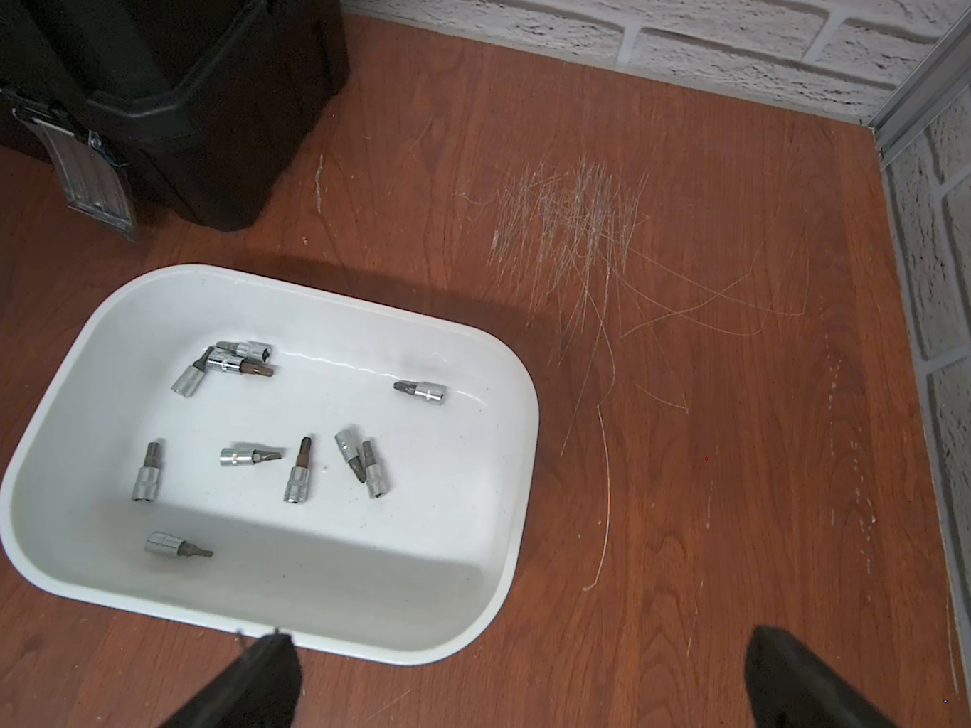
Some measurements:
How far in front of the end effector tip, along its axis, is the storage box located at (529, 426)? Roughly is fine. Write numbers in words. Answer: sixteen centimetres
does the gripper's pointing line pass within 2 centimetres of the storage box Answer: no
